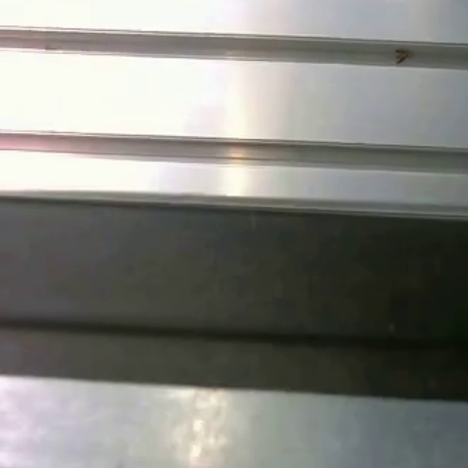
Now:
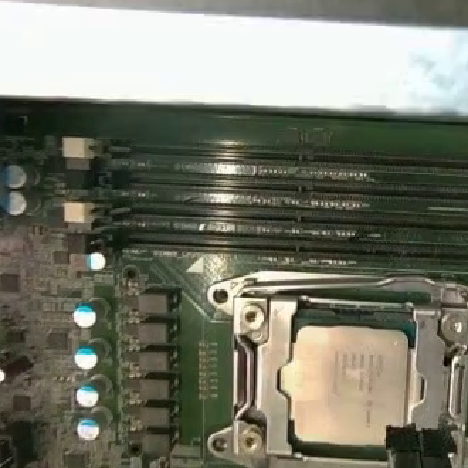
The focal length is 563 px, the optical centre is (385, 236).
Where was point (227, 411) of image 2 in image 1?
out of view
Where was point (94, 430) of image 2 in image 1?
out of view
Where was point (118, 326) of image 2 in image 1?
out of view
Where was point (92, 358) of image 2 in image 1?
out of view
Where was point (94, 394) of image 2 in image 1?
out of view
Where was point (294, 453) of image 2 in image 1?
out of view
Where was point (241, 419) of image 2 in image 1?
out of view
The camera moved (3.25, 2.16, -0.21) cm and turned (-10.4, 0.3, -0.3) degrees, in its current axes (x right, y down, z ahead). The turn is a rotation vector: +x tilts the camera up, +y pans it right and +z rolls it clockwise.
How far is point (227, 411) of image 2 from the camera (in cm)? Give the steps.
Match in image 1: out of view, so can't triangulate
Depth by eye ≈ 20.7 cm
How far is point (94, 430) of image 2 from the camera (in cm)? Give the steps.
Match in image 1: out of view, so can't triangulate
Depth by eye ≈ 19.8 cm
